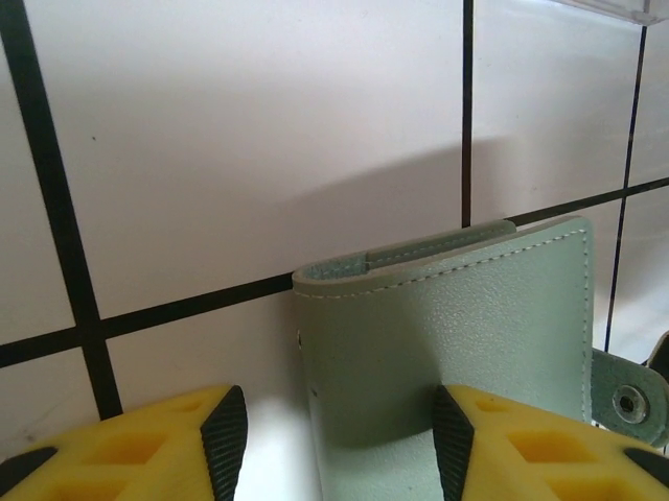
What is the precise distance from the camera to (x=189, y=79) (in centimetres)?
7.5

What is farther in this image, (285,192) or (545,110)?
(545,110)

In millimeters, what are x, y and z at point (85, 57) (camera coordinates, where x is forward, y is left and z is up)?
(66, 40, 32)

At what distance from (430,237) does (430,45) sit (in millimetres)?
49

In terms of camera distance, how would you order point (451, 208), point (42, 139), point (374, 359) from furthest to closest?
1. point (451, 208)
2. point (374, 359)
3. point (42, 139)

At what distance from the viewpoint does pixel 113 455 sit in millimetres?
68

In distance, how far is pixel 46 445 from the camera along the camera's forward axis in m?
0.07

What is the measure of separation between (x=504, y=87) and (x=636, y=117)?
8.7cm

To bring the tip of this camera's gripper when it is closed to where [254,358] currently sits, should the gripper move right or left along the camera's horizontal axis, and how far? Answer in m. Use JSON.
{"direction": "left", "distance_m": 0.019}

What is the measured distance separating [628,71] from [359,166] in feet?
0.43

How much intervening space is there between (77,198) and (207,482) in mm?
54

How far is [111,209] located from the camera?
0.238 feet

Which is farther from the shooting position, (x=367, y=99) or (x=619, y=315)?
(x=619, y=315)

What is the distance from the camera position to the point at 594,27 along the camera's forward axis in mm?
140

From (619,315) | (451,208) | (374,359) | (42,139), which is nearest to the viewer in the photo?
(42,139)

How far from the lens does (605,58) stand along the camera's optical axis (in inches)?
5.78

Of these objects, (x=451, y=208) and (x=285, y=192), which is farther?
(x=451, y=208)

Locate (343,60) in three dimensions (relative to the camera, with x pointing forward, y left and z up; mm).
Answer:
(91, -2, 43)

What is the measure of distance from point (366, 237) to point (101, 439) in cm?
6.9

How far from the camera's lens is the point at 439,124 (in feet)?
0.36

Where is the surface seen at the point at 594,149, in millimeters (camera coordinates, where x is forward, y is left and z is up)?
(154, -99, 39)

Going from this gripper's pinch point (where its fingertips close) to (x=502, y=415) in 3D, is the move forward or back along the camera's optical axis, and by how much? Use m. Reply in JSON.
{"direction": "back", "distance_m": 0.020}

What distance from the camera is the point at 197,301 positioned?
0.08 m

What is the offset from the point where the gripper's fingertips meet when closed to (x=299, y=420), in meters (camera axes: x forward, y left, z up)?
(0.010, 0.010, -0.008)

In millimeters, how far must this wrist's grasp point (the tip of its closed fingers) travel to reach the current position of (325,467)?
15

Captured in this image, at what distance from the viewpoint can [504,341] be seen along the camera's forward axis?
98 mm

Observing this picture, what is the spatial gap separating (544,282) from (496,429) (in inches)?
1.76
